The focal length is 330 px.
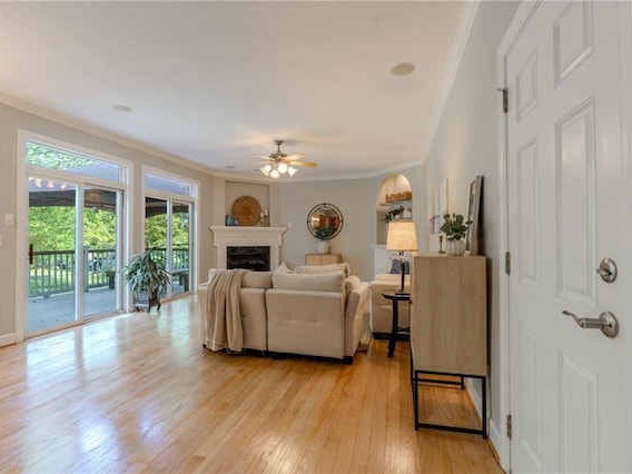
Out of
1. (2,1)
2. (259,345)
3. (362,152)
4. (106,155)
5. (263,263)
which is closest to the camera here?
(2,1)

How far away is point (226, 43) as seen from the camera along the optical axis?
2628mm

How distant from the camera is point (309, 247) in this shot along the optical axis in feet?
26.6

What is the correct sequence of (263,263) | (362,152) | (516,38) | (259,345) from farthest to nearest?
(263,263) > (362,152) > (259,345) > (516,38)

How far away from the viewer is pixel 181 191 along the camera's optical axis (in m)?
6.68

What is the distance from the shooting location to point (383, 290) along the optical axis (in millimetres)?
3852

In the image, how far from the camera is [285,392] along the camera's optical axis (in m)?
2.53

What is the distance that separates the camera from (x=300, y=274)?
343 centimetres

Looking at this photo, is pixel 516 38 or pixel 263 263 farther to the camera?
pixel 263 263

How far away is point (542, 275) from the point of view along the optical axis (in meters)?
1.29

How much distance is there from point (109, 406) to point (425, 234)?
525 centimetres

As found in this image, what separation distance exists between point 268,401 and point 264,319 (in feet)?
3.19

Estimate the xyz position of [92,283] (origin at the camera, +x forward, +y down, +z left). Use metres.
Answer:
(4.82, 0.68, 3.29)

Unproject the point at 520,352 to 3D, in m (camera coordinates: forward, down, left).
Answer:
(1.53, 0.53, -0.94)

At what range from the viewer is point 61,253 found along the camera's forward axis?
4.33m

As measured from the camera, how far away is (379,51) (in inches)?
107

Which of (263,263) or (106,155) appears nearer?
(106,155)

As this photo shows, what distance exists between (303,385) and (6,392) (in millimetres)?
2272

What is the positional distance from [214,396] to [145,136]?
13.6ft

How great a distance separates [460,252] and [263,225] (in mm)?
6426

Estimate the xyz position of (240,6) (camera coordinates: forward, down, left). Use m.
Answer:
(2.19, -1.54, 0.50)

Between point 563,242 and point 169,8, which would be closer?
point 563,242

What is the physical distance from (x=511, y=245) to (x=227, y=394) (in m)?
2.18
